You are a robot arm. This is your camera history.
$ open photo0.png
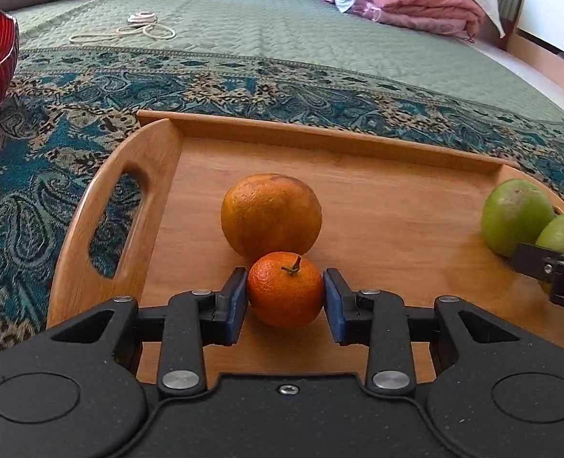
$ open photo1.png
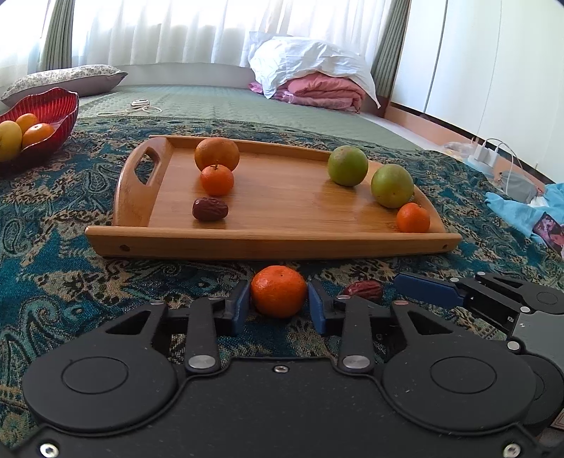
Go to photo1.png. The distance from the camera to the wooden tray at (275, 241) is 7.6 inches.
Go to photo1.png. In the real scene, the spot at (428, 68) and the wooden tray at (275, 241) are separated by 63.5 inches, point to point.
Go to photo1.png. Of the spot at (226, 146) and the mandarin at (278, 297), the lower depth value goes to the mandarin at (278, 297).
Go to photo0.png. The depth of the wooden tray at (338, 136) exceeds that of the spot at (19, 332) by 5.9 inches.
